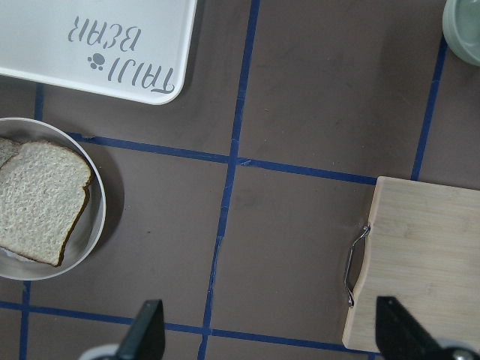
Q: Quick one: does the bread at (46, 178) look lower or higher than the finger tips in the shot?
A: The bread at (46, 178) is higher in the shot.
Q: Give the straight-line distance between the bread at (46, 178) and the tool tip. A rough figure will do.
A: Measured from the fingertips, the bread at (46, 178) is 357mm away.
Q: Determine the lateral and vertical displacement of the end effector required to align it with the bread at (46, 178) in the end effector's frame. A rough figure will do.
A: The sideways and vertical offset from the gripper's axis to the bread at (46, 178) is 245mm to the left and 32mm up.
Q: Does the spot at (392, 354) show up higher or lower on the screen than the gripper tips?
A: In the image, the spot at (392, 354) appears lower than the gripper tips.
